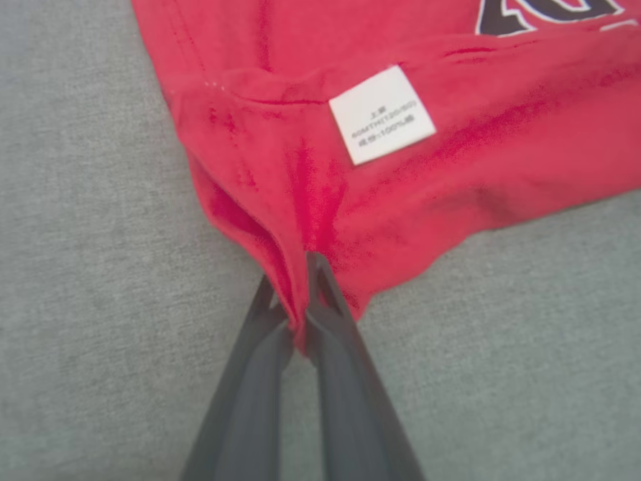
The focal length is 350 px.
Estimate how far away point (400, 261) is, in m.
0.112
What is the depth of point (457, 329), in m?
0.111
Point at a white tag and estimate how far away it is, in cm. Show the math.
Pixel: (383, 113)
Endpoints: (341, 133), (418, 97)
Span in pixels = √((418 − 341)² + (133 − 97)²) = 85 px
Physical span ≈ 3.0 cm
Distance = focal length × physical span ÷ span in pixels = 350 × 3.0 ÷ 85 = 12.4 cm
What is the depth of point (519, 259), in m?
0.119
